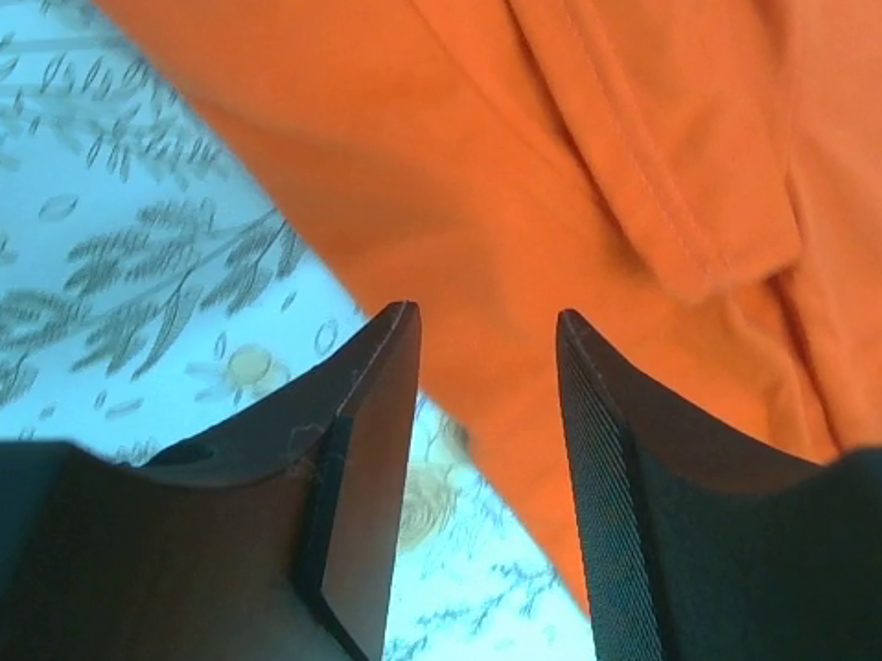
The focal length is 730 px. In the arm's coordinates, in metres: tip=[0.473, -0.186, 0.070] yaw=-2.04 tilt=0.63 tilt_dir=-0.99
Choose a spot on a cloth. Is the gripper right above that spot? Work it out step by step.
Cloth: pixel (595, 50)
Going straight down, the gripper lands at: (428, 253)
Error right in the image: about 0.039 m
Error up in the image: about 0.051 m
Image right, in the arm's axes = (cos(yaw), sin(yaw)) = (cos(-2.04), sin(-2.04)) = (-0.452, -0.892)
Image up, in the arm's axes = (-sin(yaw), cos(yaw)) = (0.892, -0.452)
Move = error right * image right + error up * image up = 0.039 * (-0.452, -0.892) + 0.051 * (0.892, -0.452) = (0.028, -0.058) m
Target = tip + move = (0.473, -0.186) + (0.028, -0.058) = (0.501, -0.244) m
Distance to move = sqrt(0.028^2 + (-0.058)^2) = 0.064 m
Lined up (within 0.02 m)? 0.064 >= 0.02, so no
